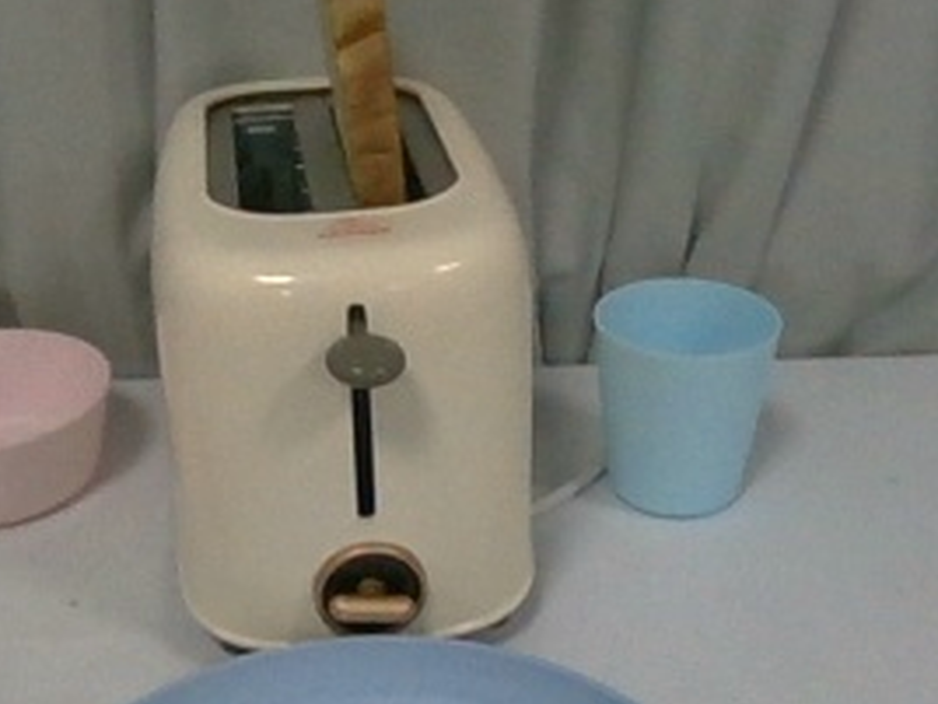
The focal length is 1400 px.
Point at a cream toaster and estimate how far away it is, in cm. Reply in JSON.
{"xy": [344, 341], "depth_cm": 42.7}
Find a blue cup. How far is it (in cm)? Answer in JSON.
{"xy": [687, 446], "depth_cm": 57.8}
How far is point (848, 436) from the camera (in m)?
0.657
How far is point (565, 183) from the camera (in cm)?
65.7
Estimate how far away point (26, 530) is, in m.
0.601
